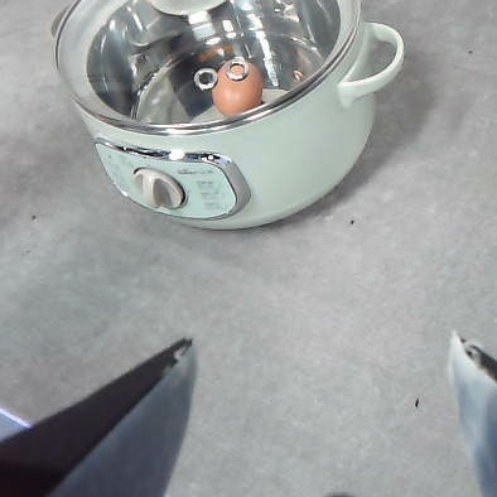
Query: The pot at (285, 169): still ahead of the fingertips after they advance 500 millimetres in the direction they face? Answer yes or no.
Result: No
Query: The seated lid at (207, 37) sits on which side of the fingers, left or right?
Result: left
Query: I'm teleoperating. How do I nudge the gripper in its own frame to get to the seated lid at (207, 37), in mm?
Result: 111 left, 59 up, 429 forward
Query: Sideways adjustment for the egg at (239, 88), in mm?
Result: 75 left
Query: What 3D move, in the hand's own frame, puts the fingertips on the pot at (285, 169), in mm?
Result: 35 left, 31 down, 304 forward
